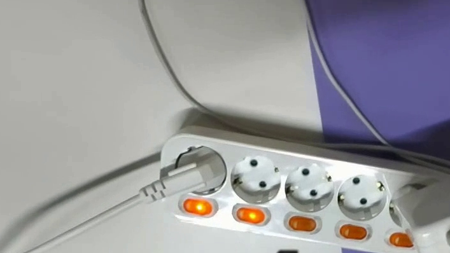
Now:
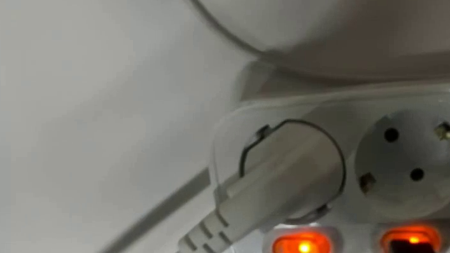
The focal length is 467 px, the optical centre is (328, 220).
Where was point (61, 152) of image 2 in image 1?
[73, 124]
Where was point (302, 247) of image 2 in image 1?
[198, 206]
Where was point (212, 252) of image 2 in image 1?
[154, 199]
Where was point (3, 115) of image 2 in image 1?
[44, 96]
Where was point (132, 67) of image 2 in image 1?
[127, 92]
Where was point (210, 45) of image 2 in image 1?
[173, 93]
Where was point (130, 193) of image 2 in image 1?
[108, 156]
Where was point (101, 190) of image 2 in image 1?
[91, 150]
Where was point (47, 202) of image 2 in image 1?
[56, 149]
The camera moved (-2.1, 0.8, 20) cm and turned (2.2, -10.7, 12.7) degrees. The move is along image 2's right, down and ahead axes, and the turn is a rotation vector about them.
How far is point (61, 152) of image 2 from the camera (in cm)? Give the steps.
In image 1: (73, 124)
Lens distortion: small
Corrected for the turn = (73, 124) rotated by (-2.2, 10.7, -12.7) degrees = (166, 194)
Disparity in x = 166 - 61 = 105 px
Pixels from centre = 166 - 328 = -162 px
Depth = (focal length * move right - pixels from centre * move ahead) / disparity = (467 * (-2.1) - (-162) * 20) / 105 = (-980.7 - (-3240)) / 105 = 2259.3 / 105 = 21.5 cm
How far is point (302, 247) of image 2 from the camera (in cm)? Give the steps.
In image 1: (198, 206)
Lens distortion: small
Corrected for the turn = (198, 206) rotated by (-2.2, 10.7, -12.7) degrees = (290, 243)
Disparity in x = 290 - 302 = -12 px
Pixels from centre = 290 - 328 = -38 px
Depth = (focal length * move right - pixels from centre * move ahead) / disparity = (467 * (-2.1) - (-38) * 20) / (-12) = (-980.7 - (-760)) / (-12) = -220.7 / (-12) = 18.4 cm
